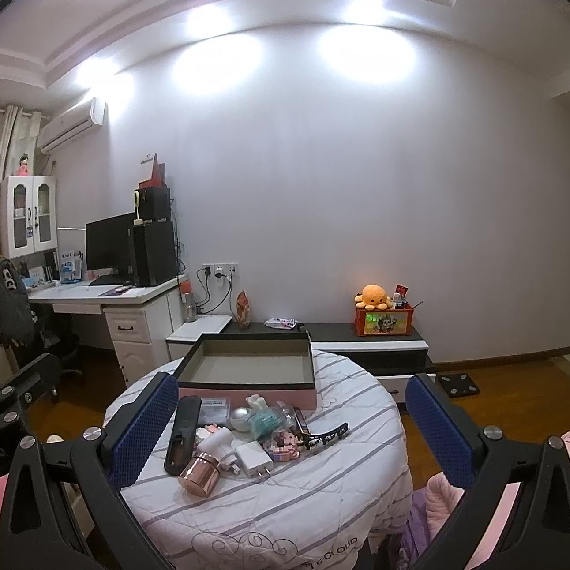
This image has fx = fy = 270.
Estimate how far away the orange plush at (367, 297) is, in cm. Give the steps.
Physical size ~ 19.9 cm
Endpoints: (354, 298), (388, 296)
Size in pixels = sqrt((388 - 354)**2 + (298 - 296)**2) = 34 px
Distance = focal length * physical size / size in pixels = 270 * 19.9 / 34 = 158.0 cm
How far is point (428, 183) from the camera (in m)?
1.450
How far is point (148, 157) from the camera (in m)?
1.335
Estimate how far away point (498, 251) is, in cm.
149.5
